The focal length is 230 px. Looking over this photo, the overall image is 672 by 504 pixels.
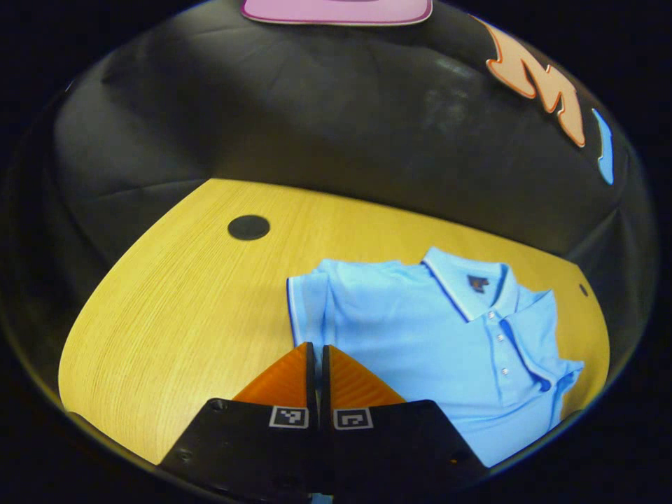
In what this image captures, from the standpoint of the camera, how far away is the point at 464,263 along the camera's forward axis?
28.0 centimetres

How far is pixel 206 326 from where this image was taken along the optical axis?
0.144 metres

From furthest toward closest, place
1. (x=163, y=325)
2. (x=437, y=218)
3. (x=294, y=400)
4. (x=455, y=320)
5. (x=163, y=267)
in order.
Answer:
(x=437, y=218), (x=455, y=320), (x=163, y=267), (x=163, y=325), (x=294, y=400)

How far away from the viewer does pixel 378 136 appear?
0.890ft

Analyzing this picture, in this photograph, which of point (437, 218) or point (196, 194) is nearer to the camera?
point (196, 194)

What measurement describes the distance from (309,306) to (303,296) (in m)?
0.012

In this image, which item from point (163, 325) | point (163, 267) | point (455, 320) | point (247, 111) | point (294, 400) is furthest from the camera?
point (247, 111)

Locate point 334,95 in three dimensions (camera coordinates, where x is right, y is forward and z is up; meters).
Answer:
(0.003, 0.225, 0.232)

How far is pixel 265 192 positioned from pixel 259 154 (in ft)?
0.236

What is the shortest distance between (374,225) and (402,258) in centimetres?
7.4

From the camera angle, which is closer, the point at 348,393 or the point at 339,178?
the point at 348,393

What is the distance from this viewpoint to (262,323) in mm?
161

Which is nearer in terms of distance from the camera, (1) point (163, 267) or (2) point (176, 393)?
(2) point (176, 393)

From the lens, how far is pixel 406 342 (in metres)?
0.179

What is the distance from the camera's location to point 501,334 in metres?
0.186

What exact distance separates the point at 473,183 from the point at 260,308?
14.68 inches

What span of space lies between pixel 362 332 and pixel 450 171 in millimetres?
298

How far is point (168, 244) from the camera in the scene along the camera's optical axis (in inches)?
7.95

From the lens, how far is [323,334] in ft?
0.533

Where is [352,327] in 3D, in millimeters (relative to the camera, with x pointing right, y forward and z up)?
(15, 182, -73)

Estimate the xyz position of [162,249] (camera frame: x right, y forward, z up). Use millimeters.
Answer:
(-191, 194, 4)

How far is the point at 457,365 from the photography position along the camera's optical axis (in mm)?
162

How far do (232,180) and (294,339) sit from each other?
327 millimetres
